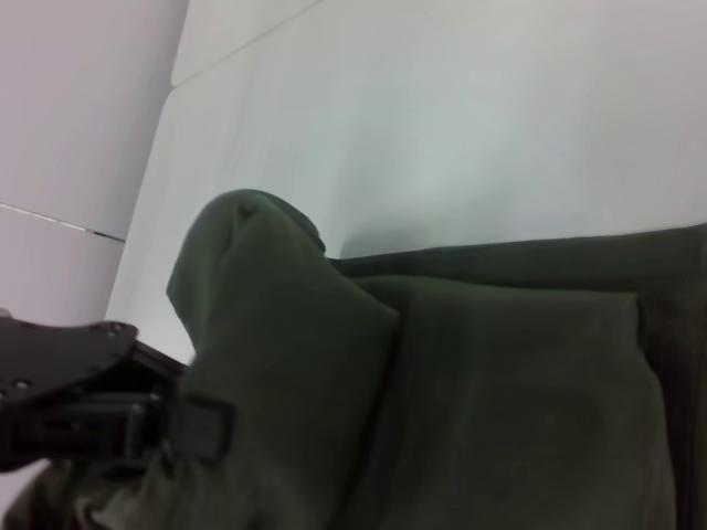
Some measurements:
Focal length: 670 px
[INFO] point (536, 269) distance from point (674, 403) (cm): 9.1
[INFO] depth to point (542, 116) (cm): 34.4
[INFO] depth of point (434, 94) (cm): 42.1
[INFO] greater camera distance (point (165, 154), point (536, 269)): point (165, 154)
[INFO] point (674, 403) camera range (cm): 24.4
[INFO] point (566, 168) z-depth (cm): 32.3
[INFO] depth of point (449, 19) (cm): 43.0
